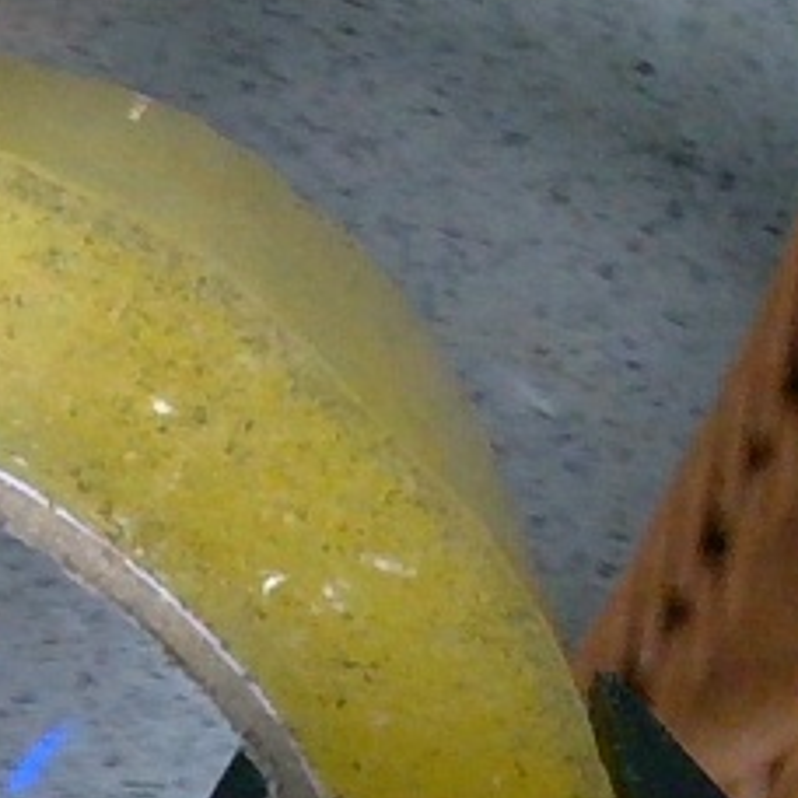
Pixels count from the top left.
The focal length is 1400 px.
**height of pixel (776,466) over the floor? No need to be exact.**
64 millimetres

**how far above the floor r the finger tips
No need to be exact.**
145 millimetres

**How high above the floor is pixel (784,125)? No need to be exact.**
0 millimetres

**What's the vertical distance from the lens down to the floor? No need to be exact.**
244 millimetres

